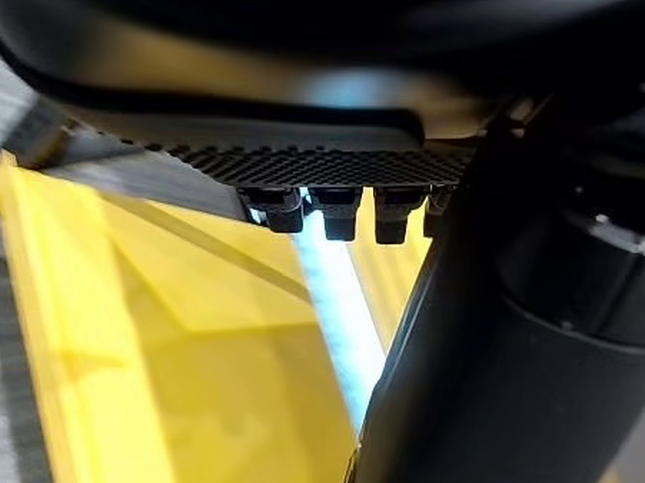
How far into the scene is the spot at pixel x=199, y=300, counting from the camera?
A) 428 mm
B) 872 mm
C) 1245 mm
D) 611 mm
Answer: D
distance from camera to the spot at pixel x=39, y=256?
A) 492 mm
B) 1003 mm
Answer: A
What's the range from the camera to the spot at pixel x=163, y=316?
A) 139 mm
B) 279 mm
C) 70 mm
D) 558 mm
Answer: D
